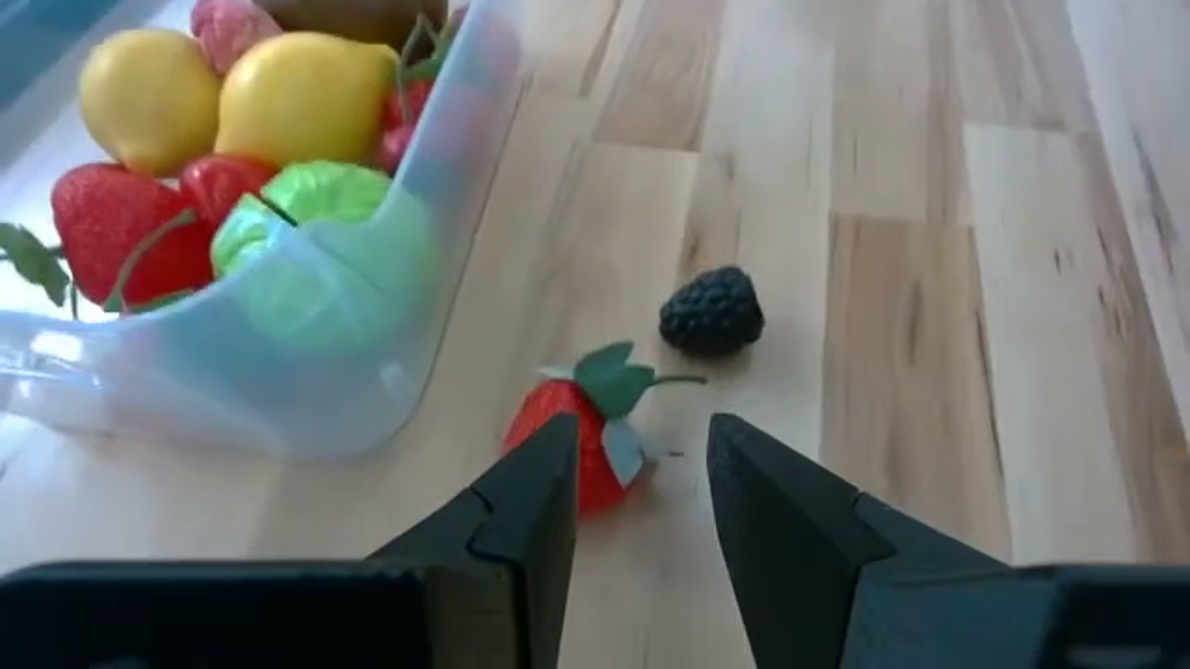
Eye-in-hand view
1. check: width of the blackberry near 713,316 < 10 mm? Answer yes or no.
no
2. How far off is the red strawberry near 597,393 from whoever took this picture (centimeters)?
12.9 cm
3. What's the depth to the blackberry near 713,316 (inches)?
6.0 in
